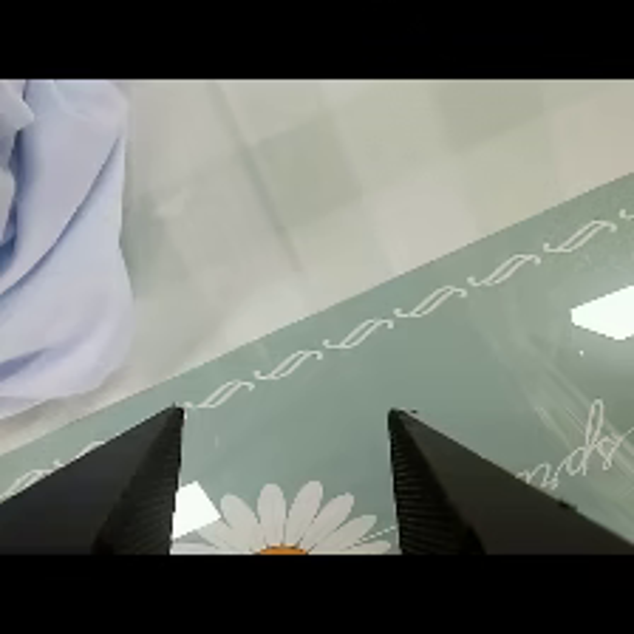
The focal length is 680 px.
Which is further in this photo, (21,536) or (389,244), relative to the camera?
(389,244)

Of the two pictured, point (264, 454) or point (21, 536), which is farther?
point (264, 454)

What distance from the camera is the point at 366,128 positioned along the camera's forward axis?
0.272m

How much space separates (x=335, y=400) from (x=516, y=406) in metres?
0.092

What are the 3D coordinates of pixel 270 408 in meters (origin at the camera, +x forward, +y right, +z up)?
(0.324, -0.012, -0.038)

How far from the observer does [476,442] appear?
346 millimetres

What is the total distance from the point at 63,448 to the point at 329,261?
15.3cm

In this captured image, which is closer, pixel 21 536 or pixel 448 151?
pixel 21 536

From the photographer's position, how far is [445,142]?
0.278 metres

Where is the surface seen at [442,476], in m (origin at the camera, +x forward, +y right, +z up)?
(0.089, 0.019, -0.020)

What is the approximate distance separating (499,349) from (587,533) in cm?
25.8

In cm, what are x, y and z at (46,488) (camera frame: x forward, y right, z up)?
(8.3, -3.0, -2.0)

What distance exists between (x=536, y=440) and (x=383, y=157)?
0.171m

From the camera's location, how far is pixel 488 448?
0.349 meters

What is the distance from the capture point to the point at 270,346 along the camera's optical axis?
0.310 meters

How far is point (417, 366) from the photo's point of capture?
1.059 feet

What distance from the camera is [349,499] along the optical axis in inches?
13.87

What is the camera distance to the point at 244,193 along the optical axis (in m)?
0.279

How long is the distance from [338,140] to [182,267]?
0.084m

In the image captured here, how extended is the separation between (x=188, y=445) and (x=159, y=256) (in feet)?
0.314

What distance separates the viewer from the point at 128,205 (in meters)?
0.276
